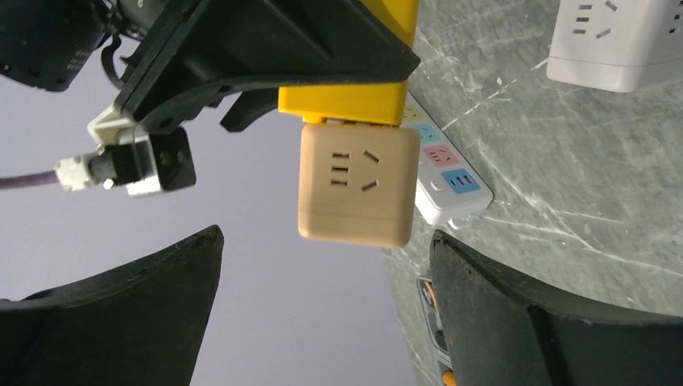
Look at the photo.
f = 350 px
the beige cube near <358, 184> / point <473, 67> distance (m) = 0.28
distance from point <565, 50> to point <469, 223> (m) = 0.26
the beige cube near <358, 184> depth value (m) = 0.16
farther of point <473, 67> and point <428, 133> = point <428, 133>
depth at point <76, 55> (m) = 0.20
estimated 3D distance, point <428, 133> to point <76, 55> (m) = 0.35
point <615, 133>/point <469, 223> farther from lens = point <469, 223>
